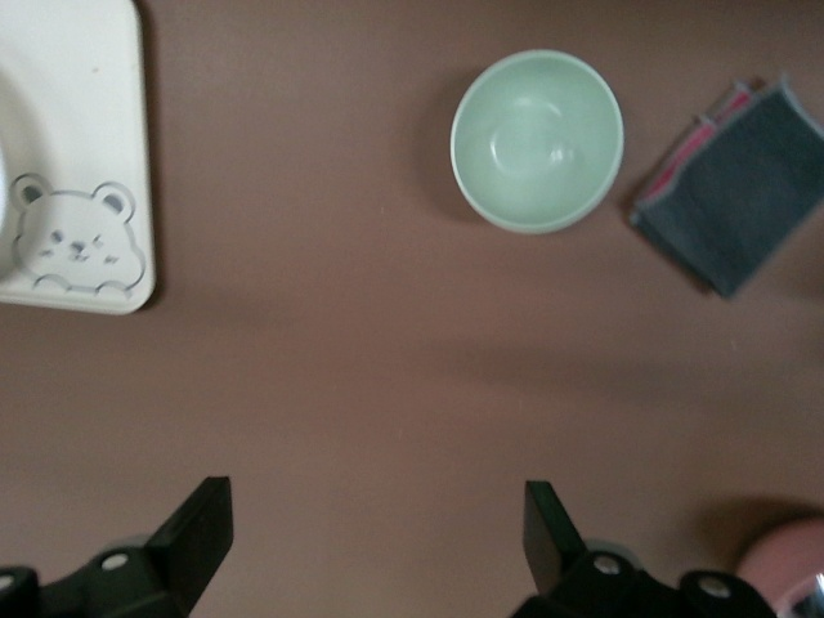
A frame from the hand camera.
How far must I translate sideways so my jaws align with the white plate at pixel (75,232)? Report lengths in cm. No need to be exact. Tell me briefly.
It's 28 centimeters to the left.
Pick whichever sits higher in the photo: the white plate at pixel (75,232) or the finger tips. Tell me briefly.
The white plate at pixel (75,232) is higher in the photo.
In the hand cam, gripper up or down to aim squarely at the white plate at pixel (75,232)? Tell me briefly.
I'd say up.
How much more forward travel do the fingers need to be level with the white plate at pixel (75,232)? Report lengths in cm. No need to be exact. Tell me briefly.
Around 28 centimeters forward.
